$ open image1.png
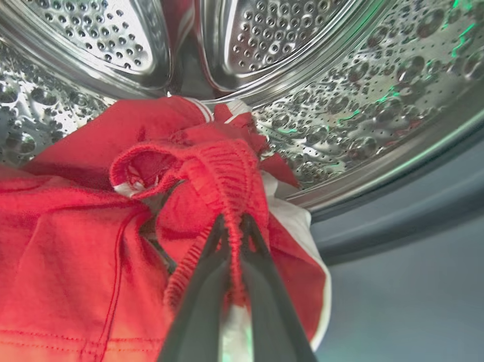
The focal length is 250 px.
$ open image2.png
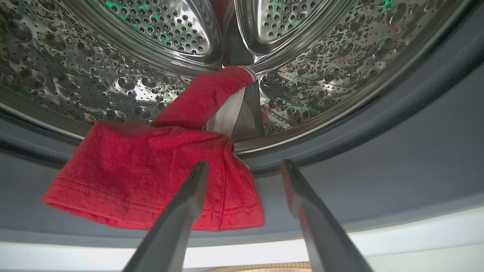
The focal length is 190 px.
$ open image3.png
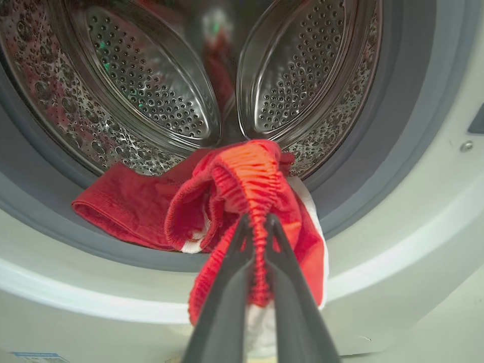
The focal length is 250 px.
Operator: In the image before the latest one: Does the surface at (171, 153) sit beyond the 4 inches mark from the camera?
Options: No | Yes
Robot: Yes
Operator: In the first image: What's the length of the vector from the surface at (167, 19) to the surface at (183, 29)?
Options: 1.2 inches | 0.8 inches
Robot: 0.8 inches
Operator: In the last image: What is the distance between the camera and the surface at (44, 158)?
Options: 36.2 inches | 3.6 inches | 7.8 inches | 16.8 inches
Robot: 7.8 inches
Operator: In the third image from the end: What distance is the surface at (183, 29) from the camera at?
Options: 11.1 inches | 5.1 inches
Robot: 11.1 inches
